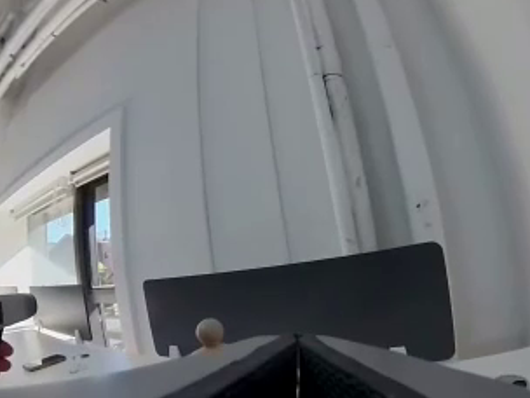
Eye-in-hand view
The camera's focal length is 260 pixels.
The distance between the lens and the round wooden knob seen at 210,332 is 209 mm.
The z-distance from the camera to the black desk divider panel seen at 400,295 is 478 mm.
